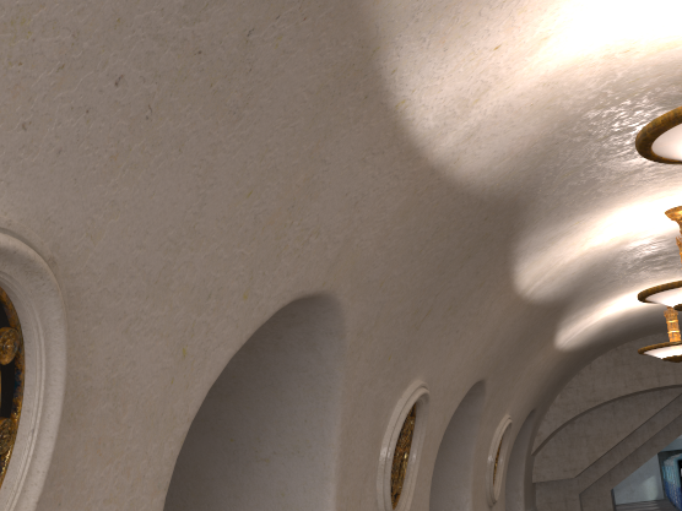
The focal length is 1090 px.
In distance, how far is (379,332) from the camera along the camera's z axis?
704cm

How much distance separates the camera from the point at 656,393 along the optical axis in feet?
63.8

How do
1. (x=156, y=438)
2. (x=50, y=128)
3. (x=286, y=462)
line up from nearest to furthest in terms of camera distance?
(x=50, y=128) < (x=156, y=438) < (x=286, y=462)

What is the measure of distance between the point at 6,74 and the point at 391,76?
7.09 feet

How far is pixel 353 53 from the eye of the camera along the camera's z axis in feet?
14.2

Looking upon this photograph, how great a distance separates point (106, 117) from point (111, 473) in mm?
1432

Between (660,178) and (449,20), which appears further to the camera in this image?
(660,178)

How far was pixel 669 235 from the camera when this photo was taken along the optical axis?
1080 centimetres

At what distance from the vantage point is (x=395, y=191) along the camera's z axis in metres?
5.76

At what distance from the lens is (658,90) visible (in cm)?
656

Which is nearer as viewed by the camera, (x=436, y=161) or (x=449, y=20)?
(x=449, y=20)

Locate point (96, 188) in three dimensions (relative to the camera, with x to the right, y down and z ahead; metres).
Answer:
(-0.76, -0.21, 3.44)

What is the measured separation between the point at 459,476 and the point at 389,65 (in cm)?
887

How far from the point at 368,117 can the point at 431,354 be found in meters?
4.12

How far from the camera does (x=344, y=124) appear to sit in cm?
472

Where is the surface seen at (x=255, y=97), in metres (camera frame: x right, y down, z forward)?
(-0.31, -0.57, 3.99)

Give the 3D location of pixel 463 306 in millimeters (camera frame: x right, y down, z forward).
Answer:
(987, 417, 8747)

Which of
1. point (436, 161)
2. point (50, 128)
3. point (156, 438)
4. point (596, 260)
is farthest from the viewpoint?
point (596, 260)

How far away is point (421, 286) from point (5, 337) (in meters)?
4.38

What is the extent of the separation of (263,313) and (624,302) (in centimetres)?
1011

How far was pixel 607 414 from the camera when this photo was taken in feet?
64.3

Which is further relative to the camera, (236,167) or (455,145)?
(455,145)

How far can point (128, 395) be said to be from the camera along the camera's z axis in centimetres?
408
